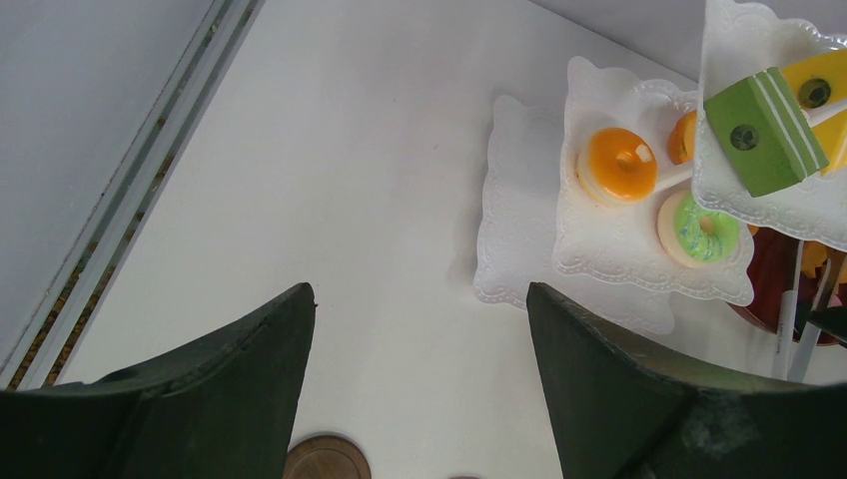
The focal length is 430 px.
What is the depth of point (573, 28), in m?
0.57
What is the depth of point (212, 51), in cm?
48.4
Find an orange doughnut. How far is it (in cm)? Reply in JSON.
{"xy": [615, 162], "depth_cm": 34.8}
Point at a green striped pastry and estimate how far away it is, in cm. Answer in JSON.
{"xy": [757, 120], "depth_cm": 23.5}
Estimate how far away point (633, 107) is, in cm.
38.0
